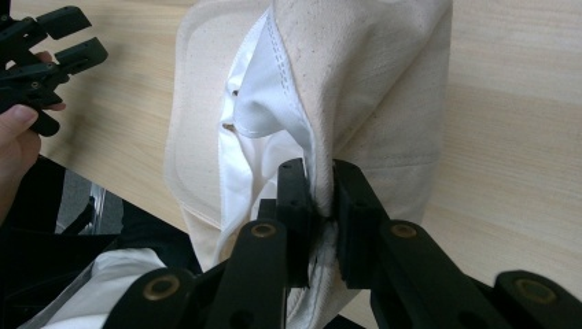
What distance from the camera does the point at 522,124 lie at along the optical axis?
0.181 meters

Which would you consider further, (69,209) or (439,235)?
(69,209)

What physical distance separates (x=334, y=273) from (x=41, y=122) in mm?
390

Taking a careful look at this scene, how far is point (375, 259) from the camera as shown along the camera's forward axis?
3.04 inches

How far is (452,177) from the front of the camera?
200 millimetres

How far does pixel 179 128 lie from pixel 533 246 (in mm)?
297

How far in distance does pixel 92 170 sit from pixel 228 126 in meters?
0.234

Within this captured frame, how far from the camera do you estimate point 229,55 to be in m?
0.264

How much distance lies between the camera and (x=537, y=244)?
18.2 centimetres

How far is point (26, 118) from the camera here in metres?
0.274

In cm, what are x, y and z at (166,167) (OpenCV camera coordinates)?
(-12.8, 0.4, 30.9)

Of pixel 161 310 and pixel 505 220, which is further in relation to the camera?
pixel 505 220

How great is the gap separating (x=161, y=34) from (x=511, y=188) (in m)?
0.334

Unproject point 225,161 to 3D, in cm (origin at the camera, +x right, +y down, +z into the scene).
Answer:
(-5.4, -0.3, 25.1)

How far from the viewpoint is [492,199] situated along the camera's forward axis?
191mm

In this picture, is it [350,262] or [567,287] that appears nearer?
[350,262]

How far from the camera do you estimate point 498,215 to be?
0.190 m

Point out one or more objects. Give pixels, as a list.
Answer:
- cream cloth [357,76]
